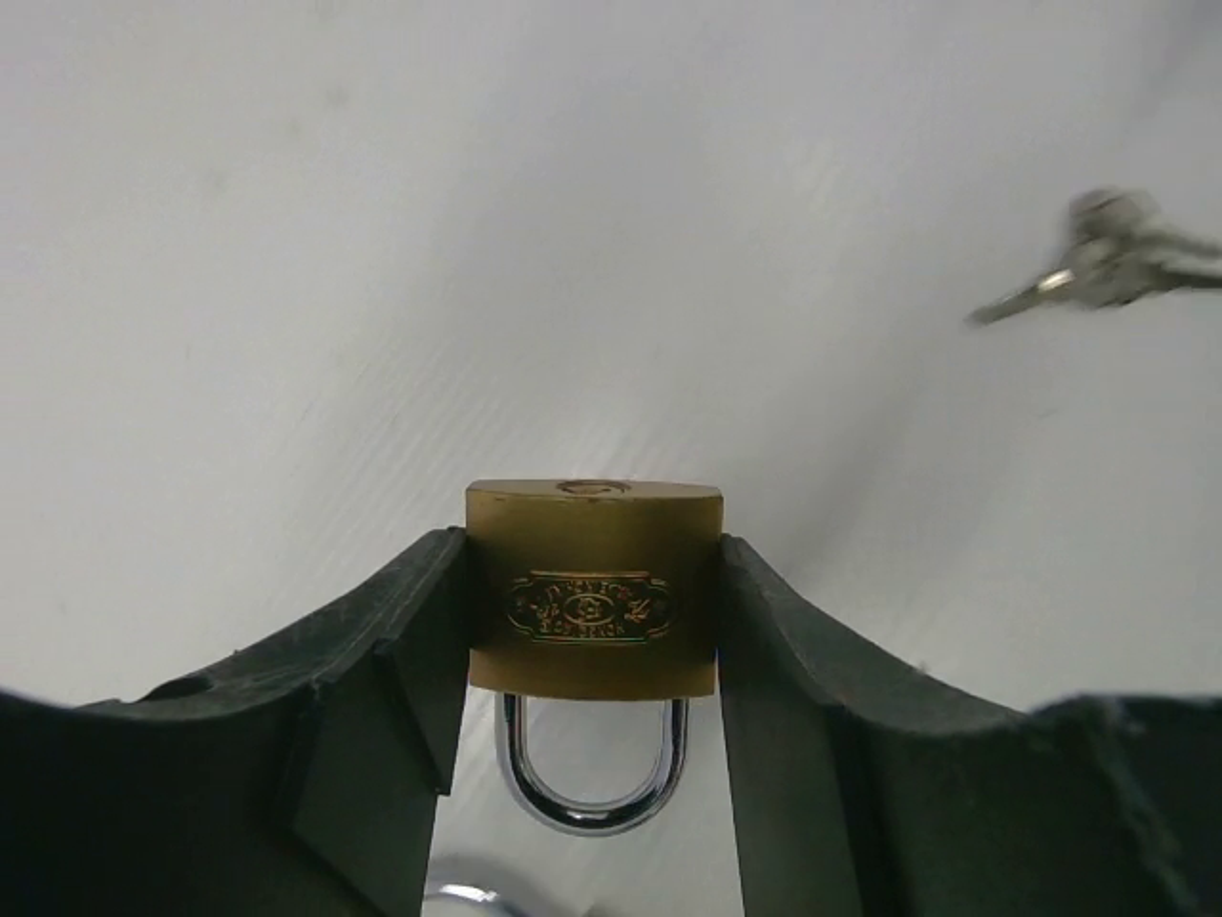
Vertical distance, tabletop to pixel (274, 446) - 0.0 cm.
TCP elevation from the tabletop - 6.6 cm.
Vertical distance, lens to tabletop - 21.6 cm.
